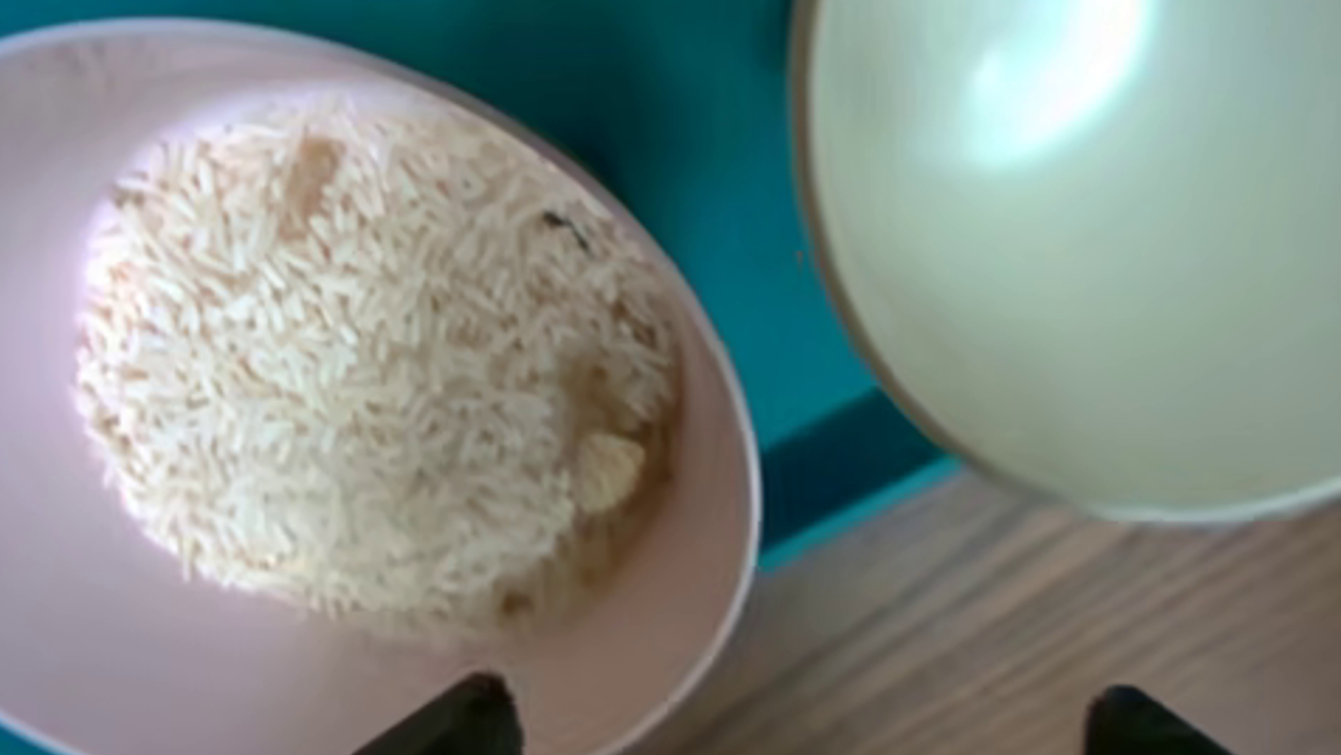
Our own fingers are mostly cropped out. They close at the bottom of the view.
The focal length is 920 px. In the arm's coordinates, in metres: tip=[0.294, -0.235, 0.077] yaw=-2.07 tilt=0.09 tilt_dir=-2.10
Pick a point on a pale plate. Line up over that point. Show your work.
Pale plate: at (669, 593)
Spot straight below the gripper: (776, 516)
Offset right in the picture ≈ -0.016 m
Offset up in the picture ≈ -0.020 m
Picture right, in the arm's axes = (cos(yaw), sin(yaw)) = (cos(-2.07), sin(-2.07)) = (-0.479, -0.878)
Picture up, in the arm's axes = (-sin(yaw), cos(yaw)) = (0.878, -0.479)
Move = offset right × picture right + offset up × picture up = -0.016 × (-0.479, -0.878) + (-0.020) × (0.878, -0.479) = (-0.010, 0.024) m
New position = tip + move = (0.294, -0.235) + (-0.010, 0.024) = (0.284, -0.211) m
Length of the move = √((-0.010)² + 0.024²) = 0.026 m
Already lined up (within 0.02 m)? 0.026 ≥ 0.02, so no
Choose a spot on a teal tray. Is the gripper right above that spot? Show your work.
Teal tray: at (632, 32)
Spot straight below the gripper: (776, 516)
Offset right in the picture ≈ -0.019 m
Offset up in the picture ≈ 0.060 m
Picture right, in the arm's axes = (cos(yaw), sin(yaw)) = (cos(-2.07), sin(-2.07)) = (-0.479, -0.878)
Picture up, in the arm's axes = (-sin(yaw), cos(yaw)) = (0.878, -0.479)
Move = offset right × picture right + offset up × picture up = -0.019 × (-0.479, -0.878) + 0.060 × (0.878, -0.479) = (0.062, -0.012) m
New position = tip + move = (0.294, -0.235) + (0.062, -0.012) = (0.356, -0.247) m
Length of the move = √(0.062² + (-0.012)²) = 0.063 m
Lined up (within 0.02 m)? 0.063 ≥ 0.02, so no
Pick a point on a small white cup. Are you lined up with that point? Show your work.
Small white cup: at (1255, 201)
Spot straight below the gripper: (776, 516)
Offset right in the picture ≈ 0.056 m
Offset up in the picture ≈ 0.046 m
Picture right, in the arm's axes = (cos(yaw), sin(yaw)) = (cos(-2.07), sin(-2.07)) = (-0.479, -0.878)
Picture up, in the arm's axes = (-sin(yaw), cos(yaw)) = (0.878, -0.479)
Move = offset right × picture right + offset up × picture up = 0.056 × (-0.479, -0.878) + 0.046 × (0.878, -0.479) = (0.014, -0.071) m
New position = tip + move = (0.294, -0.235) + (0.014, -0.071) = (0.308, -0.306) m
Length of the move = √(0.014² + (-0.071)²) = 0.072 m
Lined up (within 0.02 m)? 0.072 ≥ 0.02, so no
